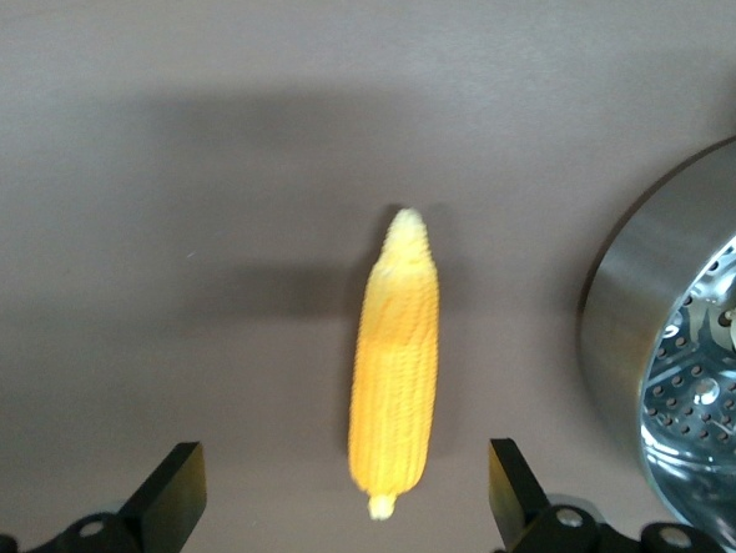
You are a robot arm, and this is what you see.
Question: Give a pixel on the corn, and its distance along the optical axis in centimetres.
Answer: (396, 368), 26.4 cm

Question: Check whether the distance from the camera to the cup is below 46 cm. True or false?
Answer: I can't spot any cup.

